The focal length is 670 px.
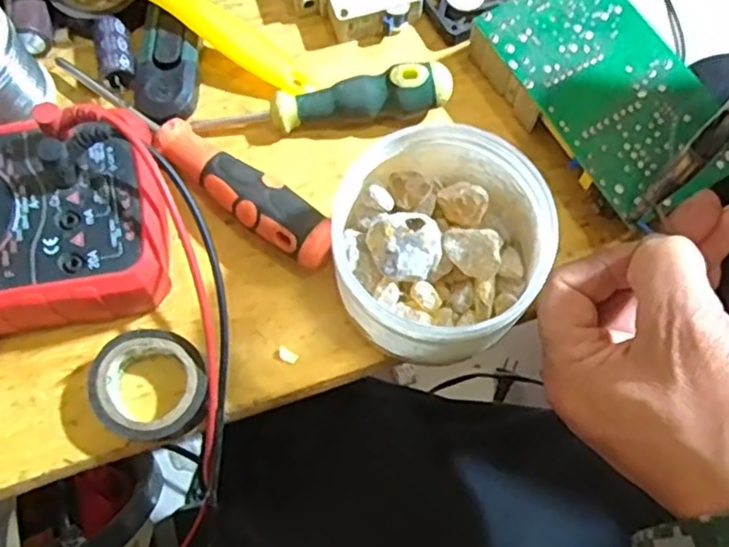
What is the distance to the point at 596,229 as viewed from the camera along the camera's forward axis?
31.2cm

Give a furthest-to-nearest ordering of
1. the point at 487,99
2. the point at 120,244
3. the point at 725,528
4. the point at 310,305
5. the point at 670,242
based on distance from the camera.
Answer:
the point at 487,99
the point at 310,305
the point at 120,244
the point at 670,242
the point at 725,528

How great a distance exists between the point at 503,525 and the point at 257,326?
19.4cm

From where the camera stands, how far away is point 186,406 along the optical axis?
10.63 inches

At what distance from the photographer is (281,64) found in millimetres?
333

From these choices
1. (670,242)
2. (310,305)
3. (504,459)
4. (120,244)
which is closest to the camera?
(670,242)

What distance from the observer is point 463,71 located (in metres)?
0.34

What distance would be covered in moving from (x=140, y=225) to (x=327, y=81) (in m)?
0.13

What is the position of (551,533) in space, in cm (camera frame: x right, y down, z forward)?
(10.5, 14.5, 37.6)

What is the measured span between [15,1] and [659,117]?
1.016 feet

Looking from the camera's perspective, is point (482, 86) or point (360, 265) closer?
point (360, 265)

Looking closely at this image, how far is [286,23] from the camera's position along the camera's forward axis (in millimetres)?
350

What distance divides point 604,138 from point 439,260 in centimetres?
9.5

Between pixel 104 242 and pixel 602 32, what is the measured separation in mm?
242

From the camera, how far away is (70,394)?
289 millimetres

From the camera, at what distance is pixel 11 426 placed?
0.28 metres

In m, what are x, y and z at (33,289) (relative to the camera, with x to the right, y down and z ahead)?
(-0.129, 0.006, 0.262)

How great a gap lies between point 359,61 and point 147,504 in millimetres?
460

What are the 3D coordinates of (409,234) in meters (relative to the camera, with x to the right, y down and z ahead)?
(0.018, -0.016, 0.272)

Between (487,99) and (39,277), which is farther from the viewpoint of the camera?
(487,99)

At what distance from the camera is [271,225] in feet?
0.94

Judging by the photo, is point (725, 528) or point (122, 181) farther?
point (122, 181)

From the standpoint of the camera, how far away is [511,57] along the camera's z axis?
0.31 metres
